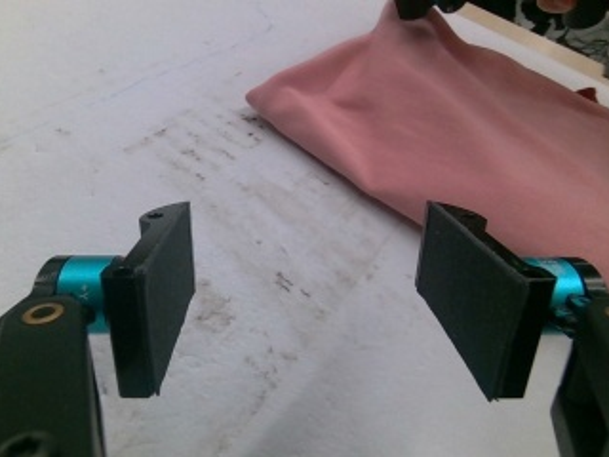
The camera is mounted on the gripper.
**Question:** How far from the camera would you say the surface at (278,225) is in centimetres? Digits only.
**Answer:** 18.6

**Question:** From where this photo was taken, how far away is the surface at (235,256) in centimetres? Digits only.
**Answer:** 16.9

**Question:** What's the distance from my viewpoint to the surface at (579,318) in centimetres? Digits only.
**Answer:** 7.4

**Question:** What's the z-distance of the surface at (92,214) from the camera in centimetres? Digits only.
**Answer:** 16.3

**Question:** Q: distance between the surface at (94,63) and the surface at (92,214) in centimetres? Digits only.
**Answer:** 11.7

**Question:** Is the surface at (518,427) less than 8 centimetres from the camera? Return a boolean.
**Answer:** false

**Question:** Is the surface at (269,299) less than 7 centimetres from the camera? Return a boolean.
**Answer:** false

